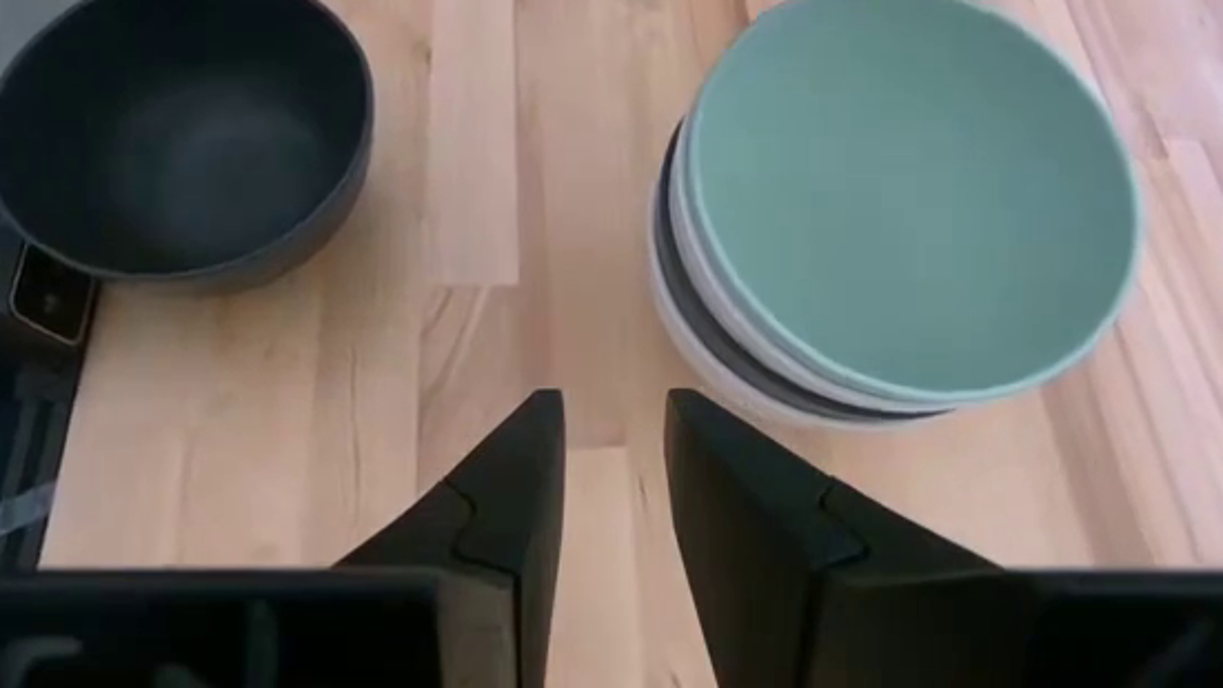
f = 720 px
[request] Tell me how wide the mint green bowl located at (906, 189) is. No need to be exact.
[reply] 145 millimeters
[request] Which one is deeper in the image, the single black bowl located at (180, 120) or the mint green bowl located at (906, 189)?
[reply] the single black bowl
